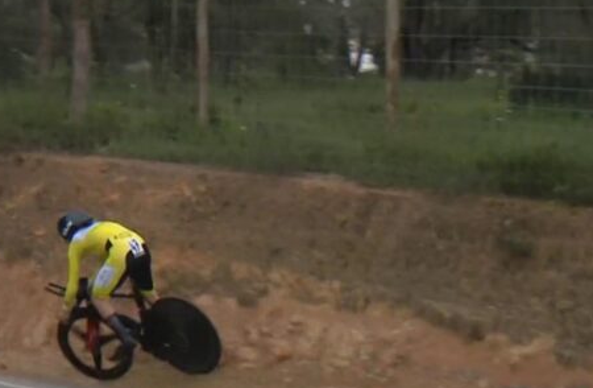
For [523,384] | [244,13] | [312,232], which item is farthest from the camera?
[244,13]

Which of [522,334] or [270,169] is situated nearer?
[522,334]

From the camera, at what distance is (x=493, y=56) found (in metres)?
14.4

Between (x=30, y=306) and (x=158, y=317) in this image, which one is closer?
(x=158, y=317)

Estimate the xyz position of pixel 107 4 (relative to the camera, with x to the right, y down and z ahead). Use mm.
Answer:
(-2616, -2615, 20242)

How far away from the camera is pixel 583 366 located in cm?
1150

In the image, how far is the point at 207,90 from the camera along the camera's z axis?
55.8 ft

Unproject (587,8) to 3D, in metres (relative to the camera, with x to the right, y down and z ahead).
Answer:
(2.72, -1.73, 13.76)

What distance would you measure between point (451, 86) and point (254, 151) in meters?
2.24

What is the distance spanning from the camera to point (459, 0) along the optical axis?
14.9m

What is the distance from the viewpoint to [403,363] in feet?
40.2

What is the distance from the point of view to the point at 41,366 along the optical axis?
44.9 feet

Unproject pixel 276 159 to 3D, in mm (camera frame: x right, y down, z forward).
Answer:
(-212, -362, 15175)

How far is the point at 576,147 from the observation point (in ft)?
43.8

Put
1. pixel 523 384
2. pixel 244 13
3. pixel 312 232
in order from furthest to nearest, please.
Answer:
pixel 244 13 > pixel 312 232 > pixel 523 384

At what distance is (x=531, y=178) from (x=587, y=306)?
5.39 ft

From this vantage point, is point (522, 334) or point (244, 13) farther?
point (244, 13)

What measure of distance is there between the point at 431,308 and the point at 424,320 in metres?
0.12

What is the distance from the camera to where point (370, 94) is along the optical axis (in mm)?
15250

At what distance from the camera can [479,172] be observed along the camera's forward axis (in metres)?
13.6

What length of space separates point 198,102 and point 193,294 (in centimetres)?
370

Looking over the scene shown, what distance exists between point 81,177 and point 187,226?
196 centimetres

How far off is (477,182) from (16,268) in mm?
5260
